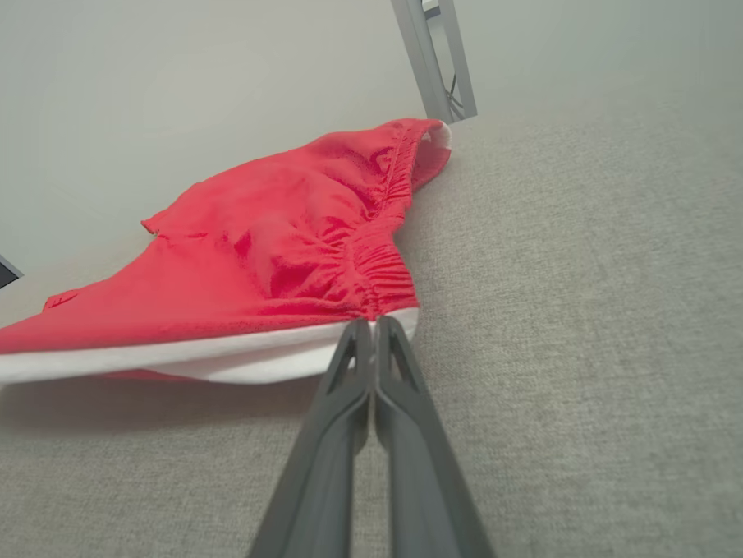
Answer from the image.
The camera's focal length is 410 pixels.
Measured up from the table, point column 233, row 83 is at 37 millimeters.
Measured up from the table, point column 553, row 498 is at 0 millimeters.
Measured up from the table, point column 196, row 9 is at 133 millimeters.
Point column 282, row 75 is 20 millimeters above the table.
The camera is 117 millimeters above the table.
